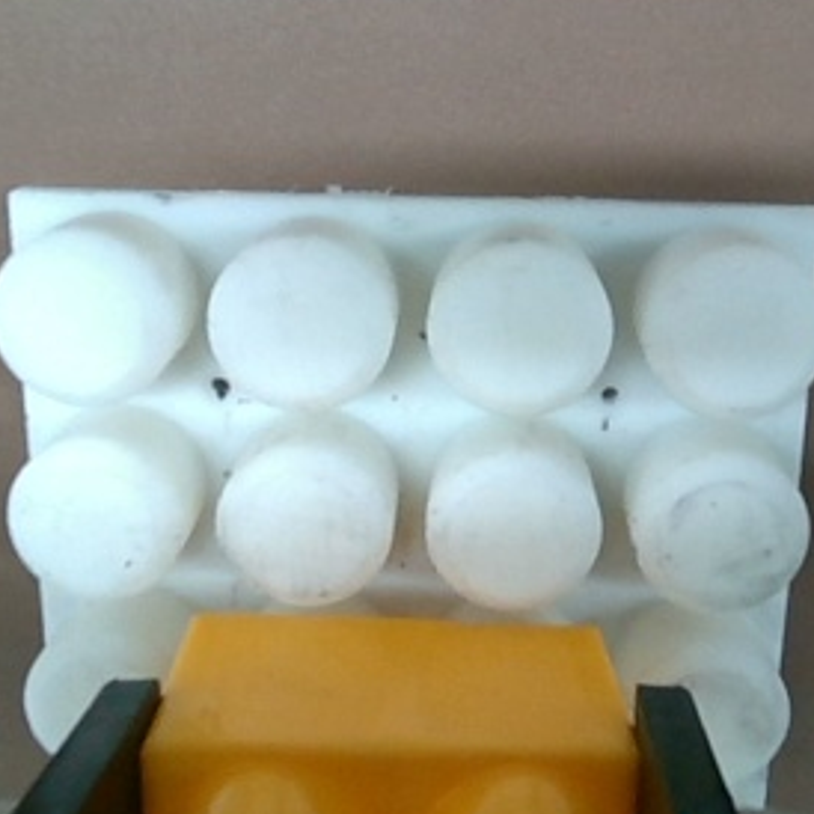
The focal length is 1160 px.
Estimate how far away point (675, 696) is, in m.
0.15
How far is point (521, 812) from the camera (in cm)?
13.5
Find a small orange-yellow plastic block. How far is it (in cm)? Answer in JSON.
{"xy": [378, 791], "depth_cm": 13.8}
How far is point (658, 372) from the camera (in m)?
0.17
